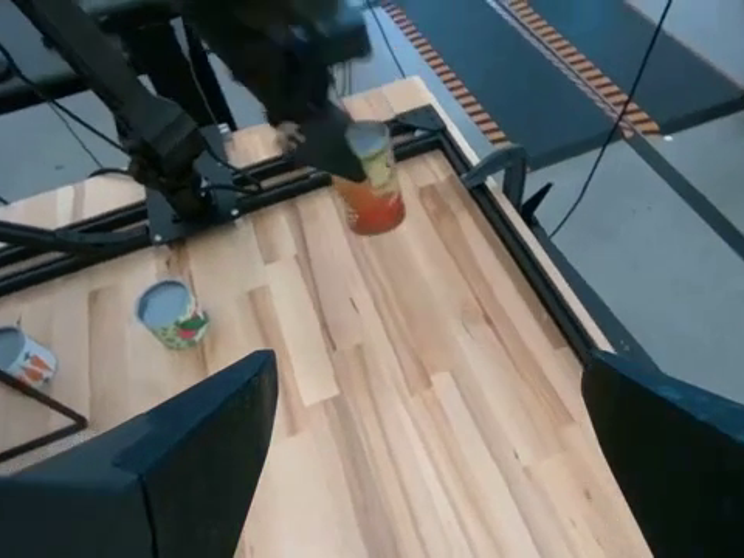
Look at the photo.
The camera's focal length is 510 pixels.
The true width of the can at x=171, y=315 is 8.4 centimetres.
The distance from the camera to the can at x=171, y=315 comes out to 56.8 centimetres.
